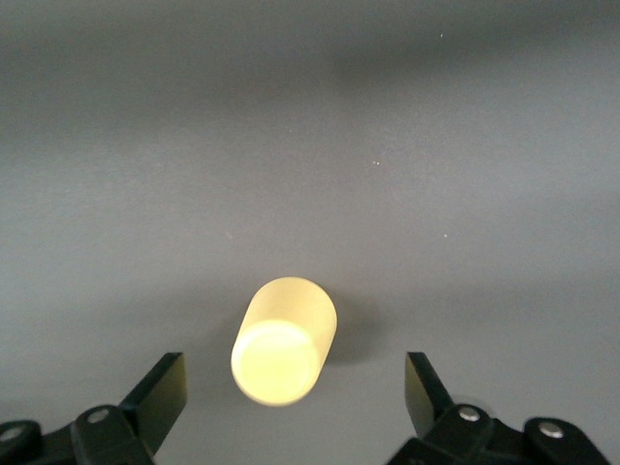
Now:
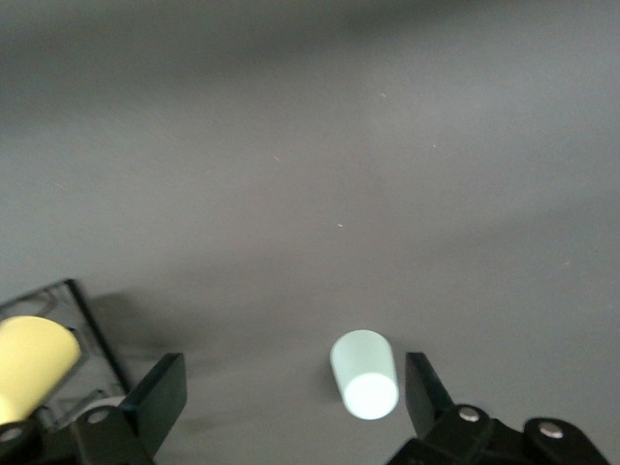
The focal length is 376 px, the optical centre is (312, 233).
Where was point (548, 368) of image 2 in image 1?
out of view
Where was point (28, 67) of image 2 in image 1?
out of view
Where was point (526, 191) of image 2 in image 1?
[577, 308]
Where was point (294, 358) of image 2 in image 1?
out of view
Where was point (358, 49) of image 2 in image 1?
[347, 102]
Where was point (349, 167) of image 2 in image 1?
[326, 256]
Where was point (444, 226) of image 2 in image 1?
[455, 347]
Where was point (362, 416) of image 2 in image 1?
out of view
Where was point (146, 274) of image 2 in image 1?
[45, 374]
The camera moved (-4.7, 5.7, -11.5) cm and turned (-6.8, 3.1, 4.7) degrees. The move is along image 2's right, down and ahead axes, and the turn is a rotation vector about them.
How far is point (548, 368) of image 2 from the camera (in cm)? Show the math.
In image 1: out of view, so can't triangulate
Estimated depth ~ 49.1 cm
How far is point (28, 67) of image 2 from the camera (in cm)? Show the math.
In image 1: out of view, so can't triangulate
Estimated depth ~ 39.0 cm
